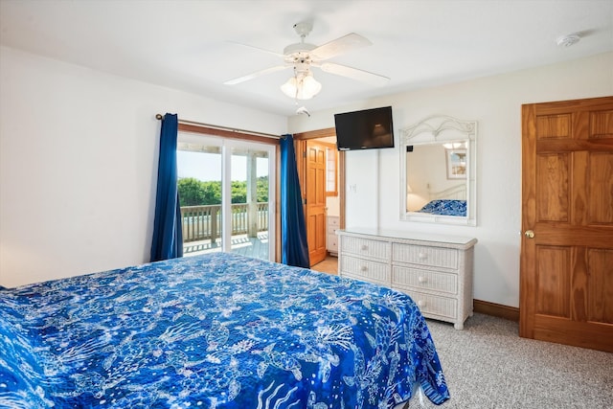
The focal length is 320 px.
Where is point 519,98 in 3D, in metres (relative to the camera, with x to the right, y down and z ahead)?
(2.08, -1.04, 3.13)

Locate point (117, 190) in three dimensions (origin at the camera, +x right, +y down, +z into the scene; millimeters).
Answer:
(-1912, -145, 3246)

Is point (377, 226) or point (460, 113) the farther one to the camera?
point (377, 226)

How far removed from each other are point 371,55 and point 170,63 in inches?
70.1

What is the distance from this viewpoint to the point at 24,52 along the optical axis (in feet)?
8.72

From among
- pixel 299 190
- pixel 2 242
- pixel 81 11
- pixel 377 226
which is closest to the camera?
pixel 81 11

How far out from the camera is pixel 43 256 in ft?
9.14

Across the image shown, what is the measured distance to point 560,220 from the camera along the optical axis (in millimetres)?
2656

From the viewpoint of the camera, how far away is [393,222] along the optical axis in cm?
400

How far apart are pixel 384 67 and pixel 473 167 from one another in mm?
1418

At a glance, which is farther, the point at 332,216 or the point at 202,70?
the point at 332,216

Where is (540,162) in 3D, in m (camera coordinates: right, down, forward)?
(1.98, -0.36, 2.72)

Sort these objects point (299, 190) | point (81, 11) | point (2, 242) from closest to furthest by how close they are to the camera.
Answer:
point (81, 11), point (2, 242), point (299, 190)

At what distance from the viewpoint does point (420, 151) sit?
12.3 ft

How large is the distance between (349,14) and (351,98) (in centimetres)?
202

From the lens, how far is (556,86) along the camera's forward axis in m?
2.95

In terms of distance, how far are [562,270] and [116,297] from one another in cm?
328

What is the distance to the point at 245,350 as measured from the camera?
44.3 inches

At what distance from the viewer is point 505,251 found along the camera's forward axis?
127 inches

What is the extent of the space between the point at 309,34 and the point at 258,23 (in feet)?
1.27

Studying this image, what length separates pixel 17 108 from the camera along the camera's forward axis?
263cm

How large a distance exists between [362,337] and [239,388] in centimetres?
57
